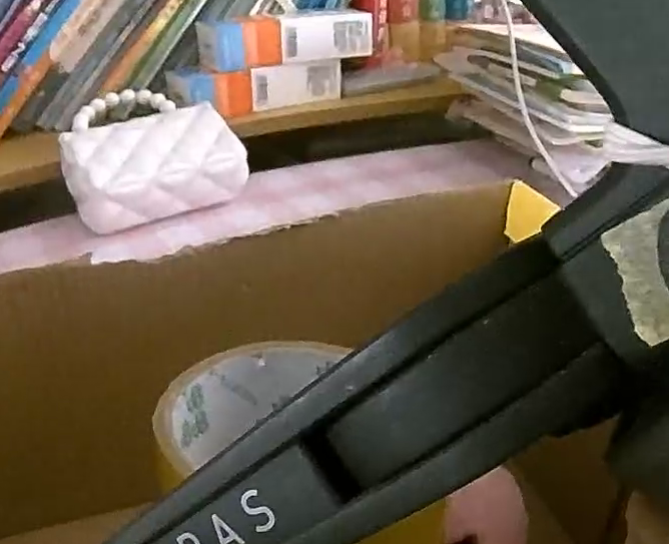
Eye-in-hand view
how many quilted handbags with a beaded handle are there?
there's just one.
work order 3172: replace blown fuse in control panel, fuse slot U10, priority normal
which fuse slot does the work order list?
the work order lists fuse slot U10.
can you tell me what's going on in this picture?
a black gripper arm reaches across an open cardboard box with a roll of tape in it, with a small white quilted bag and a shelf of books behind.
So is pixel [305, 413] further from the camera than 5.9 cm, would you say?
yes
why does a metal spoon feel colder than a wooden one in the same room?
metal conducts heat away from your hand faster than wood does.
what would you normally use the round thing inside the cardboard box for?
sealing boxes and packages
